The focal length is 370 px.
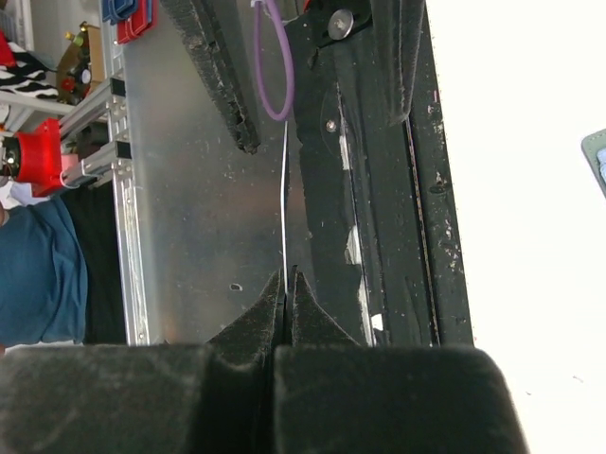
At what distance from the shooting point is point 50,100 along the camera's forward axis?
166.0 cm

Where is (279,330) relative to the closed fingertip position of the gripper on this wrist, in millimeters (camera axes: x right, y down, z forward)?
(0, 4, -62)

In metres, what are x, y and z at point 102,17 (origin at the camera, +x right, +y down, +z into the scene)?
(-0.364, -0.380, 0.659)

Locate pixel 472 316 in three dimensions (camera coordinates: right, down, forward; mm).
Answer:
(140, 73, 310)

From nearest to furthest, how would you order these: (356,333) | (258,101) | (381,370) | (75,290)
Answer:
(381,370), (356,333), (258,101), (75,290)

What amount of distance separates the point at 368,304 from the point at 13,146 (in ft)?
2.789

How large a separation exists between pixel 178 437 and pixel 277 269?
1.370 ft

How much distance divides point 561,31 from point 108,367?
343 mm

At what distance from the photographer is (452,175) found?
0.316m

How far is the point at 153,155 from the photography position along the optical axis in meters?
0.618

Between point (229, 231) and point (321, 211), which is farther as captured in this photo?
point (229, 231)

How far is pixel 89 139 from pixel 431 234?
2.382 ft

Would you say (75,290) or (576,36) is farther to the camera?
(75,290)

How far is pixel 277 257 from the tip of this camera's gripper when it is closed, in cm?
29.7

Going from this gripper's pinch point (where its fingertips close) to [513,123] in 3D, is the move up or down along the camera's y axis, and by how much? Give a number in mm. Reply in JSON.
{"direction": "up", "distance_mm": 101}

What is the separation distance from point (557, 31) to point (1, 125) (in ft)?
7.240

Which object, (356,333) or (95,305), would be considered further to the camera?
(95,305)

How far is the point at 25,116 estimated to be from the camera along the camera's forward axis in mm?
1654

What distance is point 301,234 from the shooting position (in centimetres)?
42.1

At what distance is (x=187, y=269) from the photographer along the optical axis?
56.8 cm

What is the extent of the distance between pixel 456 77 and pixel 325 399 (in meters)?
0.337

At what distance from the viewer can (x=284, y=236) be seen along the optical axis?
16.88 inches

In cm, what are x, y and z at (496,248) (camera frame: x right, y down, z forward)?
(15.3, 1.5, 29.6)

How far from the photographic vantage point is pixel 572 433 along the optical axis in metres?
0.268

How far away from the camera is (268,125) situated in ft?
1.470

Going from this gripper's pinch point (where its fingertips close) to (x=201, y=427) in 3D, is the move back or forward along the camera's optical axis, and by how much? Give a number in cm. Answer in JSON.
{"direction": "back", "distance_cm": 11.3}

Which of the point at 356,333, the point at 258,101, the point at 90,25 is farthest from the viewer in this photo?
the point at 90,25
